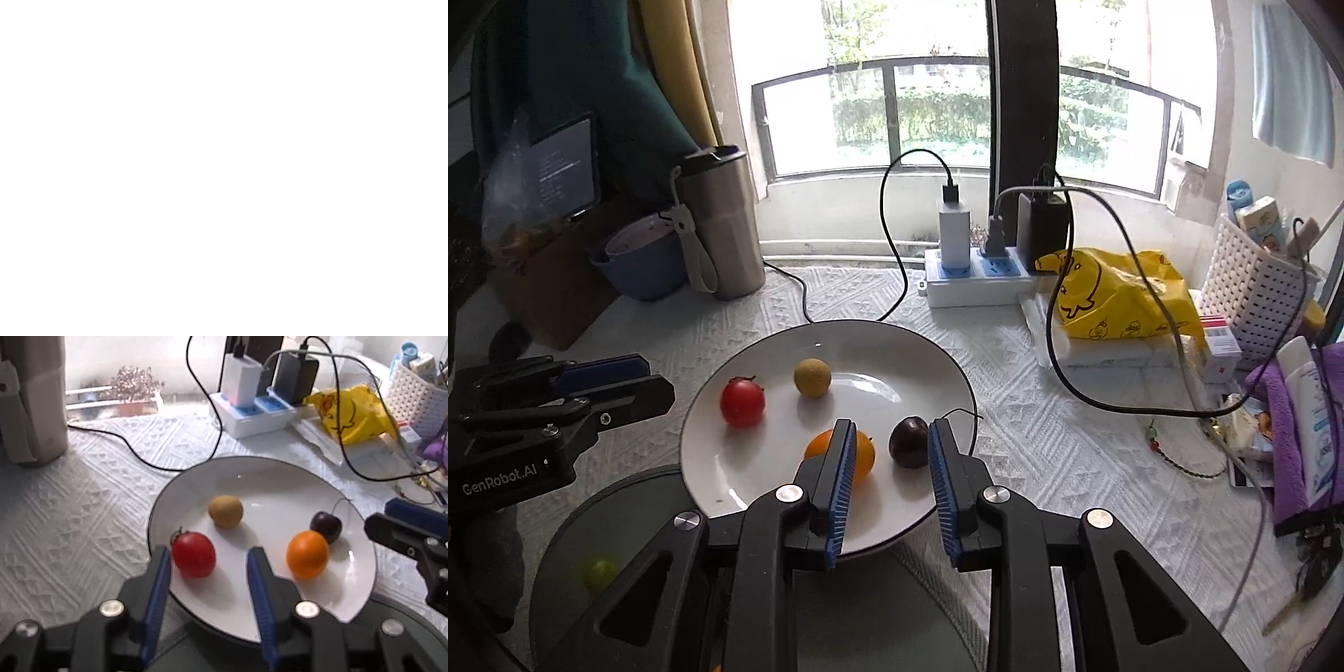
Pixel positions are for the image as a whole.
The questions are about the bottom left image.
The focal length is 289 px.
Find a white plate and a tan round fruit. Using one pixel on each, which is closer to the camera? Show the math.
White plate: at (274, 481), depth ≈ 26.6 cm
Tan round fruit: at (225, 511), depth ≈ 22.0 cm
Depths: 22.0 < 26.6
Closer: tan round fruit
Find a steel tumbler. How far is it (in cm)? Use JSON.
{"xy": [29, 382], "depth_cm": 19.8}
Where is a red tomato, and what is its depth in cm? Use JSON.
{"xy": [192, 553], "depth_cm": 18.2}
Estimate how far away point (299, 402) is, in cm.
36.7
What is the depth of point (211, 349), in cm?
171.6
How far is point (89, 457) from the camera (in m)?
0.282
